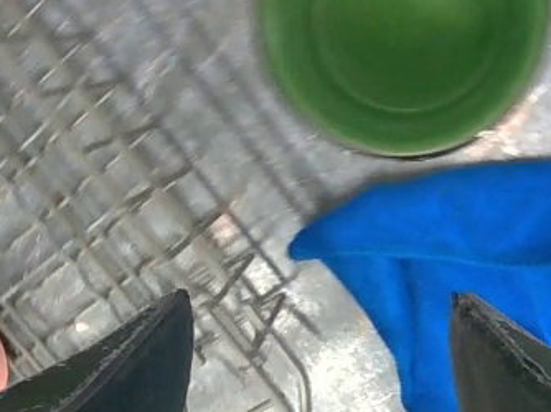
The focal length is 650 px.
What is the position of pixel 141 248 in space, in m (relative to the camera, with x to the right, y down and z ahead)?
(-0.078, 0.025, 0.385)

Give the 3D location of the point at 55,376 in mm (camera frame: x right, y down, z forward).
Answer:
(-33, 26, 98)

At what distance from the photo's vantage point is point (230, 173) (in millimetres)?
362

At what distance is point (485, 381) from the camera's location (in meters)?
0.12

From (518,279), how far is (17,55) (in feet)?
0.98

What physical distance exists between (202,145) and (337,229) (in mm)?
89

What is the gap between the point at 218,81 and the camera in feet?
1.15

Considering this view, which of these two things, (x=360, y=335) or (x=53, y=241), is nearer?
(x=360, y=335)

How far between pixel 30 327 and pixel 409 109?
0.30 metres

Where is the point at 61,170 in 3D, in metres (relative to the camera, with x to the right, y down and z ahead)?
(-0.122, -0.020, 0.383)

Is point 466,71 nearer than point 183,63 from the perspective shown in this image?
Yes

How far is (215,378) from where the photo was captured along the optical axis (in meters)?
0.40

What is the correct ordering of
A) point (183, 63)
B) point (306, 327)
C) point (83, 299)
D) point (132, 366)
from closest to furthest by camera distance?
point (132, 366) → point (183, 63) → point (306, 327) → point (83, 299)

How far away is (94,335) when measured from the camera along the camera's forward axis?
0.41 m

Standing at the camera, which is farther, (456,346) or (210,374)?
(210,374)

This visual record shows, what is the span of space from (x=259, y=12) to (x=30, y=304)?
269 millimetres

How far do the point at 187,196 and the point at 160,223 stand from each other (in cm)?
2.3

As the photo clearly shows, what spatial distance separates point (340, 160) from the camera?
34.7cm

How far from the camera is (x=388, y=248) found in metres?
0.33

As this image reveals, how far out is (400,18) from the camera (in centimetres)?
23.0

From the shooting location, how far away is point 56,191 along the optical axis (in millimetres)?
388

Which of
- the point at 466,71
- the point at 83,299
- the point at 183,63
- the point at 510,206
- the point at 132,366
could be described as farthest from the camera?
the point at 83,299

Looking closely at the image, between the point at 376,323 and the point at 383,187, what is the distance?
0.249 ft
